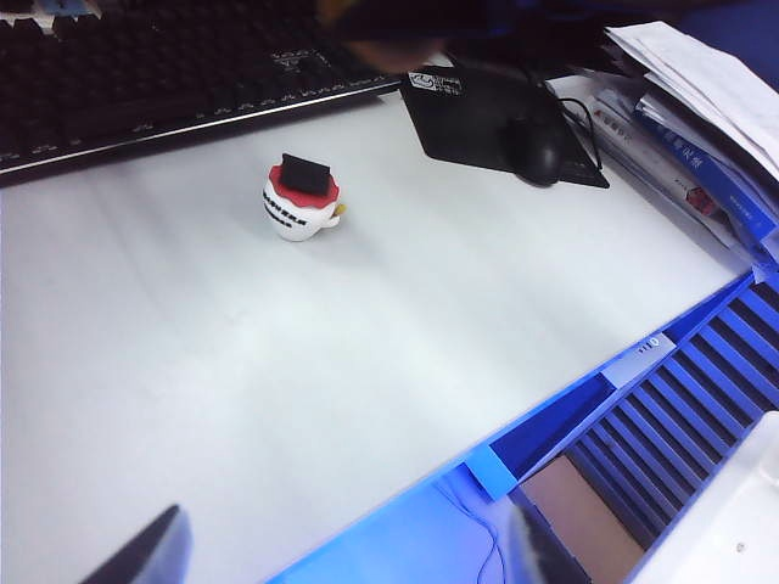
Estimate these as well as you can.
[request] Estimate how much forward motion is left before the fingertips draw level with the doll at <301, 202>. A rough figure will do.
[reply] 30cm
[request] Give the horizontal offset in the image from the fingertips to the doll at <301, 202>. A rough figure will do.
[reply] left by 6cm
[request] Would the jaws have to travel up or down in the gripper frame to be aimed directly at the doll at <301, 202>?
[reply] down
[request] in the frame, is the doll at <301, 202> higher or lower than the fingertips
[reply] higher
